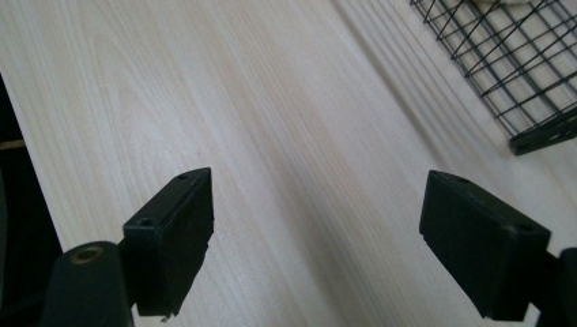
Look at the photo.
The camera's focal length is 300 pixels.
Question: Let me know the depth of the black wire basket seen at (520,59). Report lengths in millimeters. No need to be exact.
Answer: About 159mm.

